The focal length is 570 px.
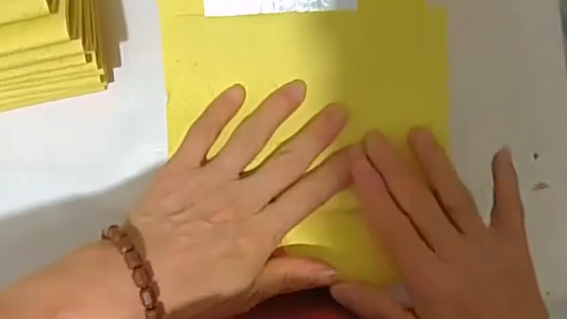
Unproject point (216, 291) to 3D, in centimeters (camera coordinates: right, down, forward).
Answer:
(-3.4, 6.7, 29.3)

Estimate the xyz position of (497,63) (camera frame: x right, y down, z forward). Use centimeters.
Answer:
(16.5, -7.5, 45.5)

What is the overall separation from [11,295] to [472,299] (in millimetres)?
226

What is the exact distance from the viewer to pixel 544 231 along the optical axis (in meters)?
0.459

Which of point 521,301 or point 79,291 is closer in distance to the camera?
point 79,291

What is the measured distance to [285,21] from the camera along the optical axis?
331 millimetres

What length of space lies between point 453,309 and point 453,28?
0.246m

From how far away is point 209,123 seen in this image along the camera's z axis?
0.315m

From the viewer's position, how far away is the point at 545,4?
0.447m

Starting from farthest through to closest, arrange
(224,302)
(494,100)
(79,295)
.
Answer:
(494,100), (224,302), (79,295)

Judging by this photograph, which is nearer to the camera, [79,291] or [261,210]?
[79,291]

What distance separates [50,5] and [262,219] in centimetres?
18.0

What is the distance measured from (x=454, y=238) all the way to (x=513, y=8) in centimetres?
22.5

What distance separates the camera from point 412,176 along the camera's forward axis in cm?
31.9

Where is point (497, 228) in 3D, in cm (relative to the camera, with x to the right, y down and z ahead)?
(11.7, 3.7, 33.0)

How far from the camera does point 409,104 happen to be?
0.327 meters

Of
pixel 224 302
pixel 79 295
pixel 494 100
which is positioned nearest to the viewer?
pixel 79 295

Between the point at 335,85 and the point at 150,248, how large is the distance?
0.454ft

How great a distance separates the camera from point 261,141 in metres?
0.318

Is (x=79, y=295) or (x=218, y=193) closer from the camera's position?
(x=79, y=295)

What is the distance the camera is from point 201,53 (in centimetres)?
32.8

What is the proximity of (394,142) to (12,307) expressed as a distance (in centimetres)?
21.3

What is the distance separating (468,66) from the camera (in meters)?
0.463
